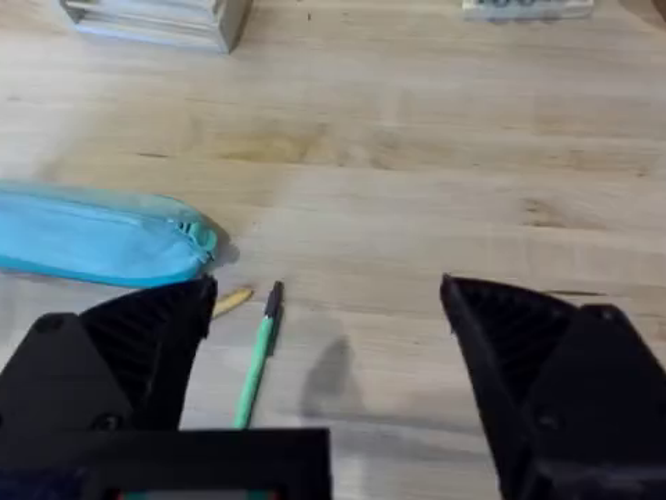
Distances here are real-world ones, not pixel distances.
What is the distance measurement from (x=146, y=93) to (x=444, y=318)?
0.374m

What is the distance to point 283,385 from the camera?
16.93 inches

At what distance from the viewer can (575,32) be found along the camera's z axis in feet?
1.668

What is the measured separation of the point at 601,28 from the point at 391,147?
0.246m

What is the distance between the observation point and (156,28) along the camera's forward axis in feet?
1.747

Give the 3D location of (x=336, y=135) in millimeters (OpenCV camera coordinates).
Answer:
(3, -112, 494)

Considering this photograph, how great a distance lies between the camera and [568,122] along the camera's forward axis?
0.480m

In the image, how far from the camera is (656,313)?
42.4 centimetres

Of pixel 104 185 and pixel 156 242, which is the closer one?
pixel 156 242

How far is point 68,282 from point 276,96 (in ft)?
0.882

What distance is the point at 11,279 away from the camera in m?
0.474

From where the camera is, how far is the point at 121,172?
1.632 ft

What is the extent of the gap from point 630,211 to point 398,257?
20.7 cm

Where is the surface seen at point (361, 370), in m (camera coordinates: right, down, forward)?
(0.024, 0.101, 0.429)

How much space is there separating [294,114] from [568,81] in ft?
0.876

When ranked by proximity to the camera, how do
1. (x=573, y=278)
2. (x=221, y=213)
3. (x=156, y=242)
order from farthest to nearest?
(x=221, y=213)
(x=573, y=278)
(x=156, y=242)

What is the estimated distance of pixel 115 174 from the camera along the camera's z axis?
498 millimetres

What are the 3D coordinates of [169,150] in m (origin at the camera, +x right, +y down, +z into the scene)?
(-0.162, -0.099, 0.501)

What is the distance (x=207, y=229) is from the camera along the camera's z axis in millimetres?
410

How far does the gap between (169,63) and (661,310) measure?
518 millimetres

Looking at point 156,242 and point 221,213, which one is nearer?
point 156,242

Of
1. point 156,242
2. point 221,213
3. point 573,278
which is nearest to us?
point 156,242
